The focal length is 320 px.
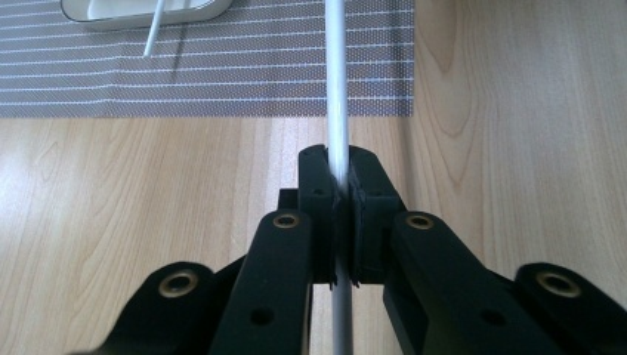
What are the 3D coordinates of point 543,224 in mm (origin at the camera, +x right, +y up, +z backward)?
(118, -24, -164)

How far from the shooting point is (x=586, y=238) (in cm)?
15.8

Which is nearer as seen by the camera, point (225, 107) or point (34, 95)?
point (225, 107)

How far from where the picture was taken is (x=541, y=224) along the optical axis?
0.537 feet

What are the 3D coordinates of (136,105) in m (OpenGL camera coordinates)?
(-0.130, 0.053, -0.235)

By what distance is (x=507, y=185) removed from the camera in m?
0.172

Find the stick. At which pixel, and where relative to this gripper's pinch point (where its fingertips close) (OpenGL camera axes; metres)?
[337,111], offset (-0.002, 0.022, 0.013)

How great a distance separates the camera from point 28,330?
20.6 cm

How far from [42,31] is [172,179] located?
20.2 cm

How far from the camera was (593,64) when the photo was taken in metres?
0.179

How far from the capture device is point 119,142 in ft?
0.756

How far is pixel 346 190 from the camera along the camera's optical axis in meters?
0.096

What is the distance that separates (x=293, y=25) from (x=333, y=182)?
0.570ft

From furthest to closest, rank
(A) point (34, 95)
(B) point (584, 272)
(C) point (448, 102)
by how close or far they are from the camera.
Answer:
(A) point (34, 95), (C) point (448, 102), (B) point (584, 272)

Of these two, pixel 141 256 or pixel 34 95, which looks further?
pixel 34 95

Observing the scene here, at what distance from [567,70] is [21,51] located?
0.411 m

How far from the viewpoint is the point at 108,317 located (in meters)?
0.198

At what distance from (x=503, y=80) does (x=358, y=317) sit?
15.8cm
